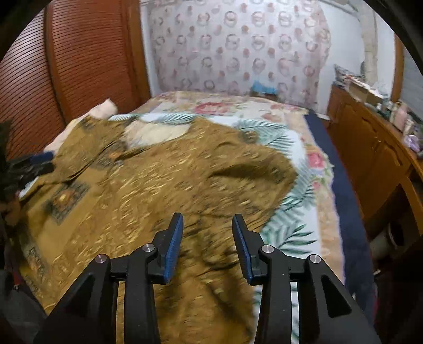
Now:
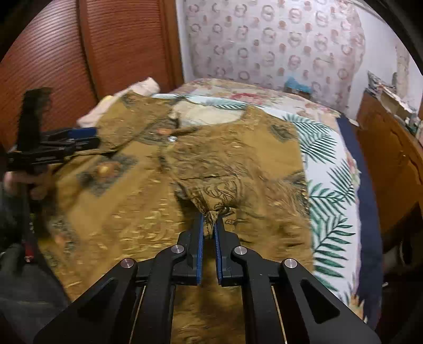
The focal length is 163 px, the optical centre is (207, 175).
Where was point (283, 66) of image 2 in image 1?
[247, 70]
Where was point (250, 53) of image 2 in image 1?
[214, 61]
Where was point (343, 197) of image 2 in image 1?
[299, 202]
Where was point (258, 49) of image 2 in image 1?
[222, 56]
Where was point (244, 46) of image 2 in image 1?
[208, 55]
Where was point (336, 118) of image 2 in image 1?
[304, 115]
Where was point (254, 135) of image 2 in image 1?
[199, 148]
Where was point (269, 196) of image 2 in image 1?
moved
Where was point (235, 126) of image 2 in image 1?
[181, 141]
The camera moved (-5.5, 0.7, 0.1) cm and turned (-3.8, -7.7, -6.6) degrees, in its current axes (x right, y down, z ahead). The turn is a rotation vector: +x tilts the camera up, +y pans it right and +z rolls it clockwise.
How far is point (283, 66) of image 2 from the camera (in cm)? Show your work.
Match in image 1: (247, 70)
Lens distortion: too large to triangulate
Estimated depth ≈ 147.9 cm
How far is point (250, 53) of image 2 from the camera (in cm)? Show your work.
Match in image 1: (214, 61)
Lens distortion: too large to triangulate
Estimated depth ≈ 154.3 cm
